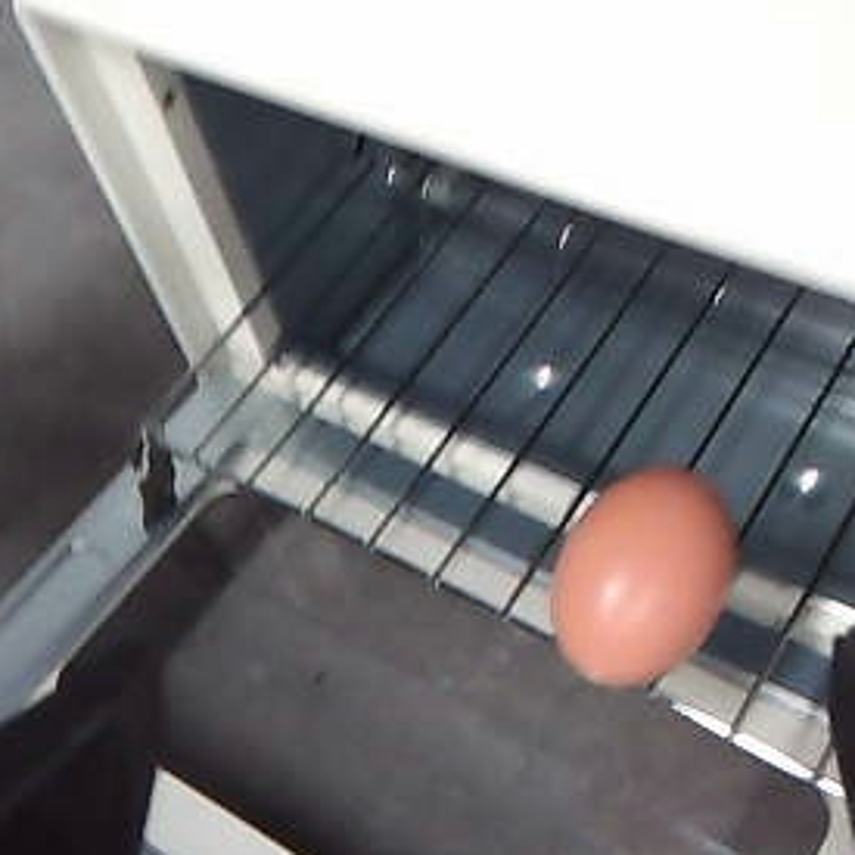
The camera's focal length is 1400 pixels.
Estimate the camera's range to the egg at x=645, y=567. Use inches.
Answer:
13.9 inches.
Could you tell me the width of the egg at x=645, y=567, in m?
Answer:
0.043 meters.
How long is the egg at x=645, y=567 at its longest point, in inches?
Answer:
2.4 inches.
